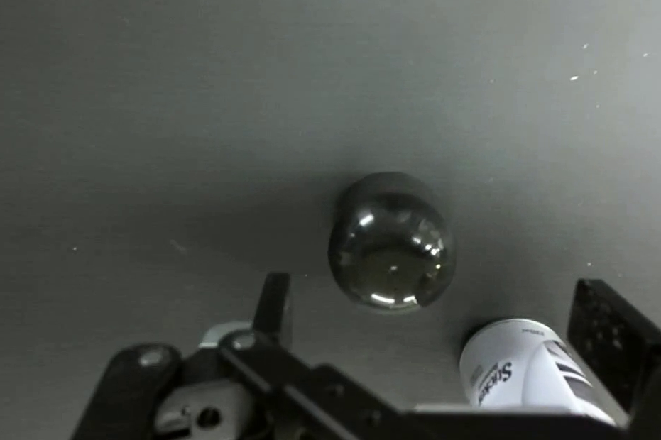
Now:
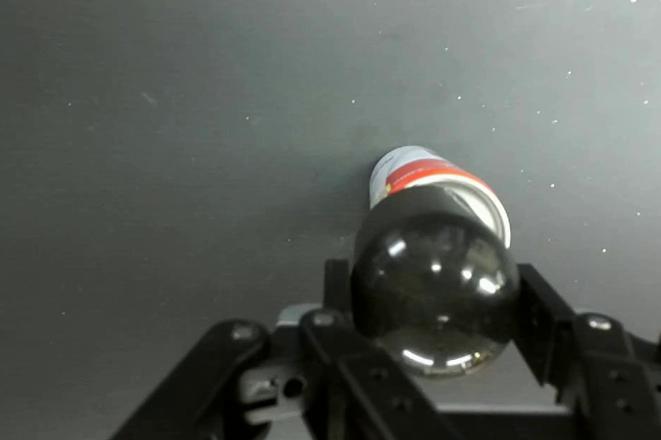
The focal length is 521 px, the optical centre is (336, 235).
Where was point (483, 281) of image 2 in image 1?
moved
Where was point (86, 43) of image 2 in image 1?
[95, 177]
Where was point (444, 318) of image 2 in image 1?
moved
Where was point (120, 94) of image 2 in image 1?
[141, 239]
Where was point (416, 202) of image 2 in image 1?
moved
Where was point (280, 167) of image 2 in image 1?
[345, 333]
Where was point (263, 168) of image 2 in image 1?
[324, 333]
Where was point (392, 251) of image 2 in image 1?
moved
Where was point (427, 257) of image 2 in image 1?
moved
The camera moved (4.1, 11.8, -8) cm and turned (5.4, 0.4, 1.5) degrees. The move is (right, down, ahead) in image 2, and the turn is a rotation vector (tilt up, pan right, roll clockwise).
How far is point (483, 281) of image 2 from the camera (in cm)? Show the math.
In image 1: it moved, so can't triangulate
Depth ~ 14.4 cm
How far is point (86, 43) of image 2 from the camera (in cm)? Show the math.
In image 1: (95, 177)
Lens distortion: small
Corrected for the turn = (95, 177) rotated by (-5.4, -0.4, -1.5) degrees = (91, 233)
Shift in y = 233 - 43 = 190 px
Pixels from centre = 233 - 235 = -2 px
Depth = (focal length * move down - pixels from centre * move ahead) / shift = (521 * 11.8 - (-2) * (-8)) / 190 = (6147.8 - 16) / 190 = 6131.8 / 190 = 32.3 cm
